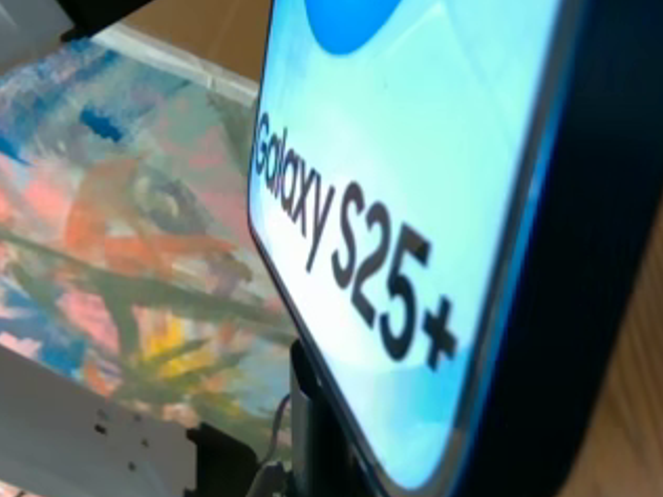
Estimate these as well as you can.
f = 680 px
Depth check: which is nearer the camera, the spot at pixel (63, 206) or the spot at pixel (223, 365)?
The spot at pixel (63, 206).
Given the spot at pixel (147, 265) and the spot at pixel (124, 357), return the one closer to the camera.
The spot at pixel (147, 265).
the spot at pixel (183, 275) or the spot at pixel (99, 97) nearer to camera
The spot at pixel (99, 97).
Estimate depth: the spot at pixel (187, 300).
46.5 inches.
